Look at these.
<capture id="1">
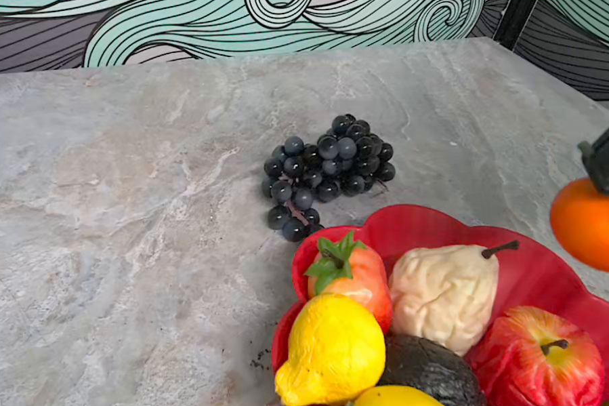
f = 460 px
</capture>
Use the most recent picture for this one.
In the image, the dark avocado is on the right.
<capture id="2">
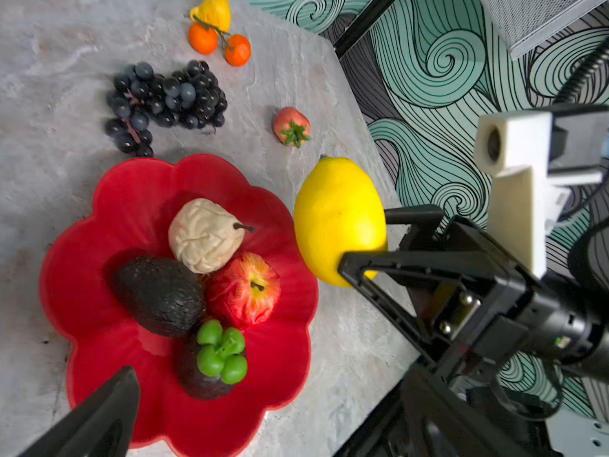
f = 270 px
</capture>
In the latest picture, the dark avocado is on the left.
